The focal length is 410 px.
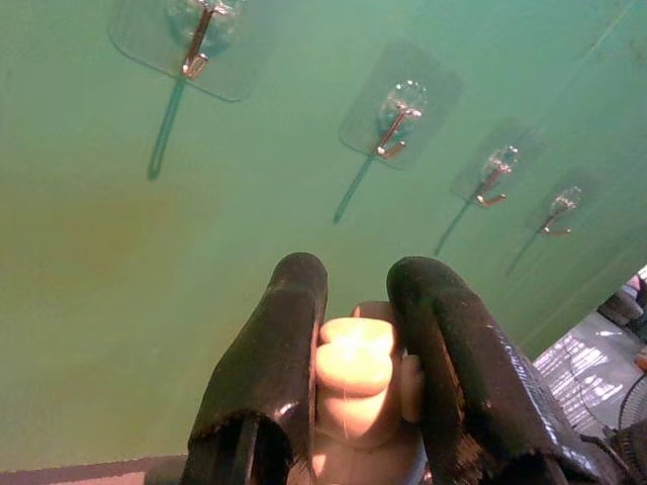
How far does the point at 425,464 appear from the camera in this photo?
0.231 feet

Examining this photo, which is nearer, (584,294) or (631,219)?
(631,219)

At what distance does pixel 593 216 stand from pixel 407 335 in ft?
1.147

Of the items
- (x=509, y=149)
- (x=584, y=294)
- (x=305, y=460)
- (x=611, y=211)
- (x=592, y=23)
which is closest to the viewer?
(x=305, y=460)

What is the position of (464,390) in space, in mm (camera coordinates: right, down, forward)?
(20, 21, 58)

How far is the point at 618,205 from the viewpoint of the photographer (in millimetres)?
356

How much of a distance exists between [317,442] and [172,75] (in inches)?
5.78

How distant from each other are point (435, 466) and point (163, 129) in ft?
0.532

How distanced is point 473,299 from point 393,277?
2.3cm

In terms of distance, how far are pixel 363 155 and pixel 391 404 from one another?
0.167 metres

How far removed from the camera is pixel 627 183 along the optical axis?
0.337 m

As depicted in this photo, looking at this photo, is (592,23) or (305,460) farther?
(592,23)

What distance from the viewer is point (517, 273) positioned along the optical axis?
0.365 meters

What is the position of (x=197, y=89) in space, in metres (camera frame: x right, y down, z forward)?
(-0.053, -0.063, 0.168)

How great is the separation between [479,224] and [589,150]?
0.092m

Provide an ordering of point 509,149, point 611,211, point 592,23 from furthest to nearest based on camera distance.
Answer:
point 611,211, point 509,149, point 592,23

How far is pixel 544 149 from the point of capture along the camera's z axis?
0.269m

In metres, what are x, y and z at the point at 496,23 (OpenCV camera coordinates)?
(0.082, -0.105, 0.196)

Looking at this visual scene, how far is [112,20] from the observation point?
14.3 cm

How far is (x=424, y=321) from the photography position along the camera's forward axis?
74mm

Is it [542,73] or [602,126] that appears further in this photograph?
[602,126]

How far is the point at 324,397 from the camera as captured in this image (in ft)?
0.240

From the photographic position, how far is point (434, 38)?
190 mm
